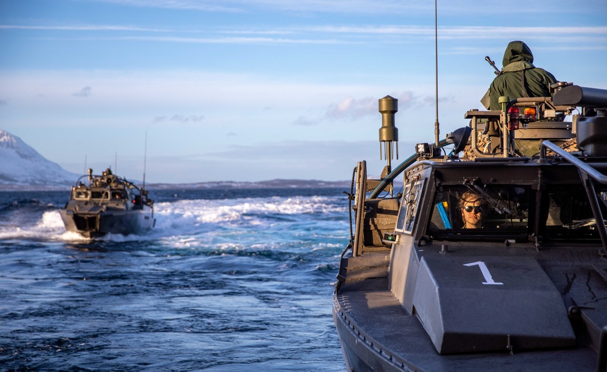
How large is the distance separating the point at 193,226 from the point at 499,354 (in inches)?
1385

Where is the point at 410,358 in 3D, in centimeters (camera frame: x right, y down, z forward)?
(64, 104, 425)

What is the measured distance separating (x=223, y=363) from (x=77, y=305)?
18.5ft

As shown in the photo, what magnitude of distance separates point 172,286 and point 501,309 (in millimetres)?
12465

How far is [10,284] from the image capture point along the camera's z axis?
54.2 feet

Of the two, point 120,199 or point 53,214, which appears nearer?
point 120,199

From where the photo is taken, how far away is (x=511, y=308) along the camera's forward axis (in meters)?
4.44

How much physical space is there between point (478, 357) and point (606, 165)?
4.40ft

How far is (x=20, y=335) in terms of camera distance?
35.2 feet

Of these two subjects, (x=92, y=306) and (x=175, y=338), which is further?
(x=92, y=306)

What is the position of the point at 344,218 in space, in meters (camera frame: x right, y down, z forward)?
(2.45, 1.94, 42.41)

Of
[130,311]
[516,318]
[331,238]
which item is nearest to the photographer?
[516,318]

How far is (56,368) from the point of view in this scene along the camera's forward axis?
898 cm

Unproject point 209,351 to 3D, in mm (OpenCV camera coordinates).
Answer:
(-1285, 2260, 9656)

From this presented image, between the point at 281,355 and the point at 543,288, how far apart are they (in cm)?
538

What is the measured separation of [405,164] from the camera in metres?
8.91

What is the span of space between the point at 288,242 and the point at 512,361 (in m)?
23.2

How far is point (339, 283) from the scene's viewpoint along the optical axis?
22.1 feet

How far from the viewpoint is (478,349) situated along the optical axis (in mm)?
4258

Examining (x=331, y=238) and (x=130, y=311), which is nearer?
(x=130, y=311)

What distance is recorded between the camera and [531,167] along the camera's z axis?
18.1 feet

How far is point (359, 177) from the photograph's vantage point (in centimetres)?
814

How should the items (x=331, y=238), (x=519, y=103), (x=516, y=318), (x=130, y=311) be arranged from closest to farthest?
(x=516, y=318) < (x=519, y=103) < (x=130, y=311) < (x=331, y=238)
